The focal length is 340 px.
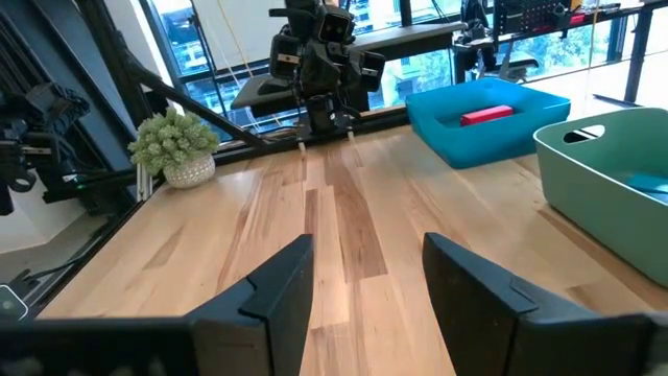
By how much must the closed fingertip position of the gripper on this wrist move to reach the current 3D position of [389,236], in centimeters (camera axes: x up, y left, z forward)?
(-3.6, -4.6, 28.3)

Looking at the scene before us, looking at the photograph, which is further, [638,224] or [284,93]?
[284,93]

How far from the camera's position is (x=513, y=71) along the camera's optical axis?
302.8cm

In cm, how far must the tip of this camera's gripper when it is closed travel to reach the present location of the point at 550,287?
25.2

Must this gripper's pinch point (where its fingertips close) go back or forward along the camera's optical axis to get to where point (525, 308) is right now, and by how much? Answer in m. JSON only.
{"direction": "back", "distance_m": 0.048}

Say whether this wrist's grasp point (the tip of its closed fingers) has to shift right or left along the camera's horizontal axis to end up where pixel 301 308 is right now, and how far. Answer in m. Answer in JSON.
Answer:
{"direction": "left", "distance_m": 0.020}

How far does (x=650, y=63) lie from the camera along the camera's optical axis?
275.2cm

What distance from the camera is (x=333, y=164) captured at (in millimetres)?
620

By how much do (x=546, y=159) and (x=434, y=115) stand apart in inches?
14.99

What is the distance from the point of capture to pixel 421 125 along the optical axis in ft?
1.973

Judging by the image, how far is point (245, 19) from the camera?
2.739 m

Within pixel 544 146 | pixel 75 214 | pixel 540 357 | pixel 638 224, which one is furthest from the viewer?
pixel 75 214

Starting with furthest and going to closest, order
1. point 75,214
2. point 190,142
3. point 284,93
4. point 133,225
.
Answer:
point 75,214 → point 284,93 → point 190,142 → point 133,225

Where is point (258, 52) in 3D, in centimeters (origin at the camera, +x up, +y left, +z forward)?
(115.5, 69.9, 285.5)

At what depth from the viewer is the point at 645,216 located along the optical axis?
0.241 meters

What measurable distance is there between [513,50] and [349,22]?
3120 millimetres

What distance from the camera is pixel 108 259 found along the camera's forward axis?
47.1cm

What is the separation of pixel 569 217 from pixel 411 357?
0.230m

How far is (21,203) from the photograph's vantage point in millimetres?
2064

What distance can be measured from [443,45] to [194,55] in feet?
8.330

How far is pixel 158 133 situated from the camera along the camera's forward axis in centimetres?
58.3

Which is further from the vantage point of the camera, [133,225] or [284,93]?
[284,93]

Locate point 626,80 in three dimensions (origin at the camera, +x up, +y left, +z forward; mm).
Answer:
(929, -2452, 2872)

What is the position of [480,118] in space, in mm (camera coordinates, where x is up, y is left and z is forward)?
(115, -227, 548)

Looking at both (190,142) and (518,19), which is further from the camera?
(518,19)

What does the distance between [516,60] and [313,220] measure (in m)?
3.198

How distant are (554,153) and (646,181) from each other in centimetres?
9.7
